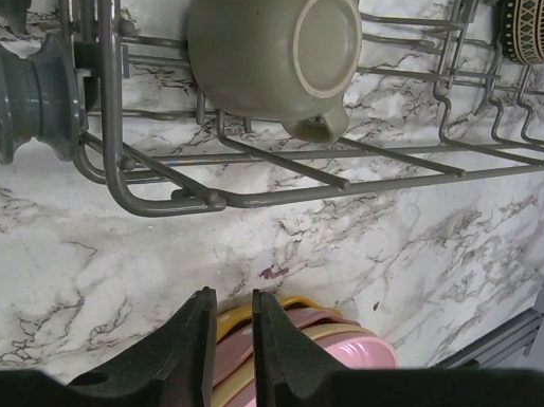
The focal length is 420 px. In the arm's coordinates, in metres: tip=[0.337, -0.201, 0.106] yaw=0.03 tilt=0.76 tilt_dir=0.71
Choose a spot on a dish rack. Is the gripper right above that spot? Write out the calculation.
Dish rack: pixel (95, 48)
Where the gripper would land: (137, 227)
Offset right in the image: about -0.036 m
Offset up in the image: about 0.082 m
Image right, in the arm's axes = (cos(yaw), sin(yaw)) = (cos(0.03), sin(0.03)) = (1.000, 0.030)
Image up, in the arm's axes = (-sin(yaw), cos(yaw)) = (-0.030, 1.000)
Move = offset right * image right + offset up * image up = -0.036 * (1.000, 0.030) + 0.082 * (-0.030, 1.000) = (-0.038, 0.081) m
New position = tip + move = (0.337, -0.201) + (-0.038, 0.081) = (0.299, -0.120) m
Distance to move = sqrt((-0.038)^2 + 0.081^2) = 0.089 m
Lined up (within 0.02 m)? 0.089 >= 0.02, so no
